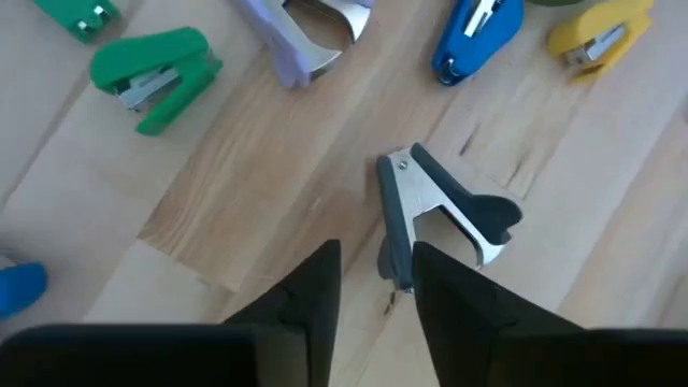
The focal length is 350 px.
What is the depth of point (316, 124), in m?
0.14
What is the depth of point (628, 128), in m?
0.17
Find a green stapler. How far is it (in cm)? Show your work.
Pixel: (156, 69)
Edge pixels: (120, 100), (196, 30)
Span in pixels = √((196 - 120)² + (100 - 30)²) = 103 px
Physical span ≈ 3.5 cm
Distance = focal length × physical span / span in pixels = 350 × 3.5 / 103 = 11.9 cm
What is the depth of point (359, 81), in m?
0.14
